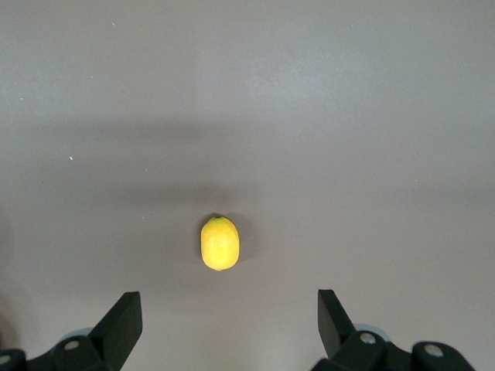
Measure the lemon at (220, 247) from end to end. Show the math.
Real span ≈ 8.5 cm
Edge pixels: (220, 216), (220, 270)
Span in pixels = 270 - 216 = 54 px
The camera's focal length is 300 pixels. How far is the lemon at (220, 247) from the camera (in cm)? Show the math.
Distance = focal length × real span / span in pixels = 300 × 8.5 / 54 = 47.2 cm
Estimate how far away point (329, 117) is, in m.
0.46
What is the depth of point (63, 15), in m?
0.42
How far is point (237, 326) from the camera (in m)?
0.56
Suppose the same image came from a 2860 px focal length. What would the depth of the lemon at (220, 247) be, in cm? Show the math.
Distance = focal length × real span / span in pixels = 2860 × 8.5 / 54 = 450.2 cm
